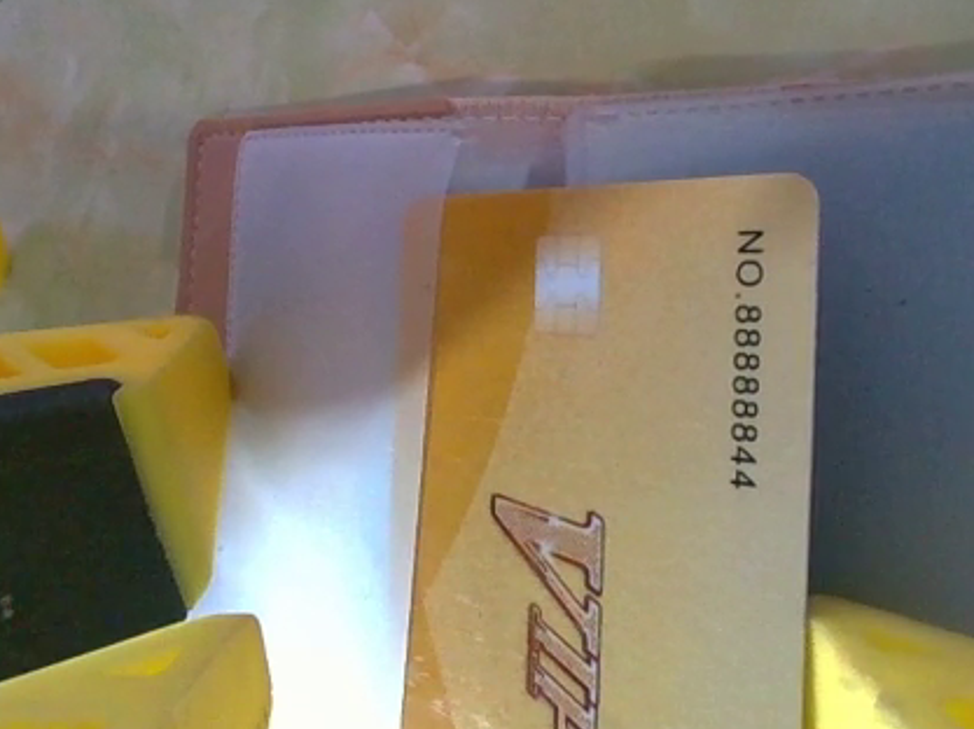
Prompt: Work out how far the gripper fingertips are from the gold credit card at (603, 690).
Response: Looks like 1.1 cm.

